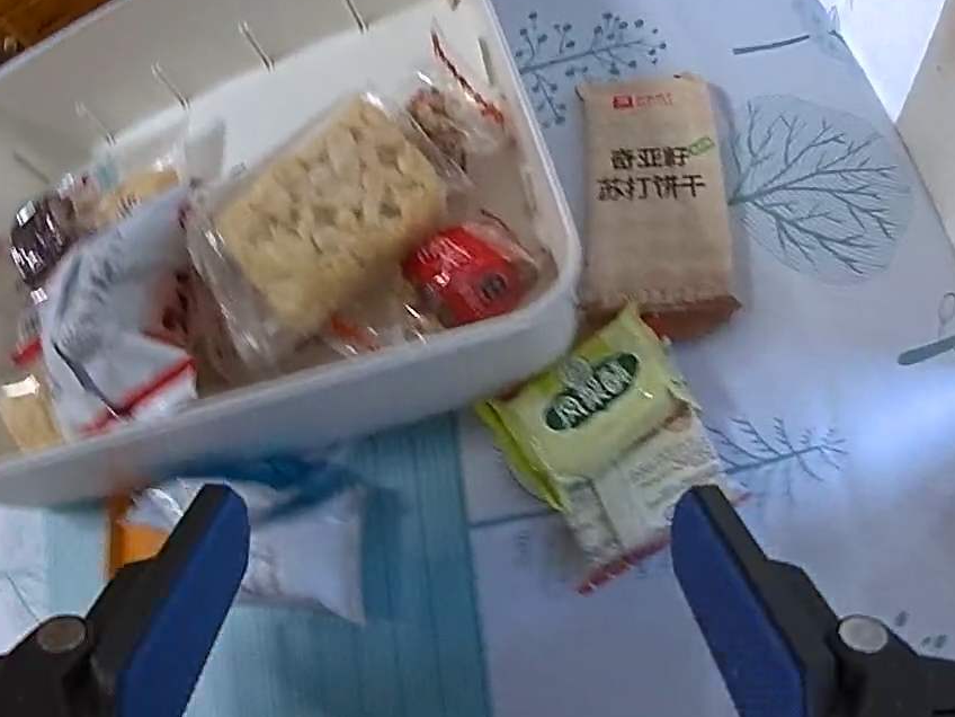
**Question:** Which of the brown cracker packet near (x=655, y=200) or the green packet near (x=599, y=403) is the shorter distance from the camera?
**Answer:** The green packet.

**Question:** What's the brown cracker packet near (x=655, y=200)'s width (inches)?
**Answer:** 2.3 in.

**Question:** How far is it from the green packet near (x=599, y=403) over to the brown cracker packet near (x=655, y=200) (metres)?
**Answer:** 0.093 m.

